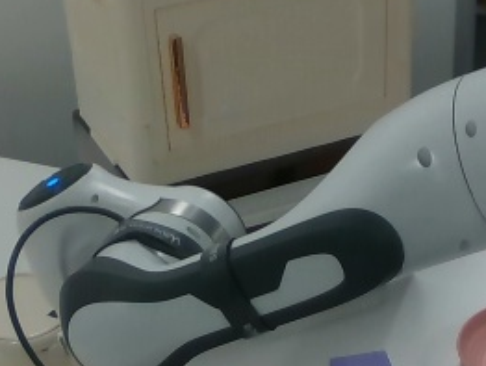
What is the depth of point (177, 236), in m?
0.808
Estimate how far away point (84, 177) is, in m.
0.859
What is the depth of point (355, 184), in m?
0.695
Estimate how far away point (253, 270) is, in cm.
71.6
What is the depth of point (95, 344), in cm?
77.0
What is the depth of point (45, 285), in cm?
88.8
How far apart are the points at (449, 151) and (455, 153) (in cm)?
0.4
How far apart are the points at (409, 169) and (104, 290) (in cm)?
21.8
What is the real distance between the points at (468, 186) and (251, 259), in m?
0.140
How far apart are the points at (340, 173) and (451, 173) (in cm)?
7.1
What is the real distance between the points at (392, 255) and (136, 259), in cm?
18.3
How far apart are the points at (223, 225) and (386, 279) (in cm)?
17.2
